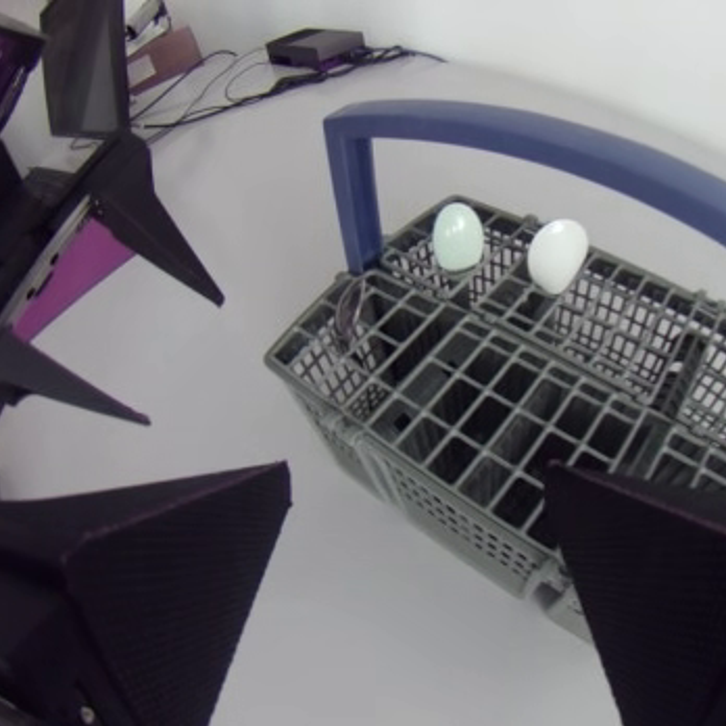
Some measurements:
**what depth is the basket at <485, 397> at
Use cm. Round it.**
About 18 centimetres.

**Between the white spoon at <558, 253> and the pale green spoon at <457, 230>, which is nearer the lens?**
The white spoon.

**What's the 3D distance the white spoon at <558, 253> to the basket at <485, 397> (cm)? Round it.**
About 6 centimetres.

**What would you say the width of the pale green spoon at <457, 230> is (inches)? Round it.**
About 1 inch.

